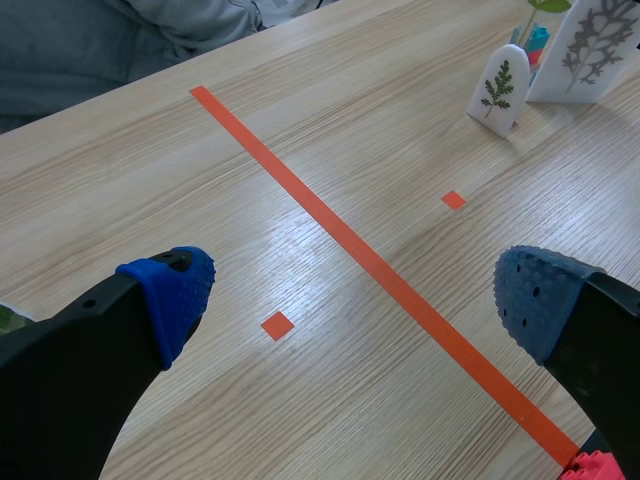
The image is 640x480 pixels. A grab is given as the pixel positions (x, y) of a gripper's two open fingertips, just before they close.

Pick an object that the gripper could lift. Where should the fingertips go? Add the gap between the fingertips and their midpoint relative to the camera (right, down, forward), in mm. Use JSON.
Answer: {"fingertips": [[477, 64], [538, 93]], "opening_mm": 73, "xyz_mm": [193, -179, 409]}

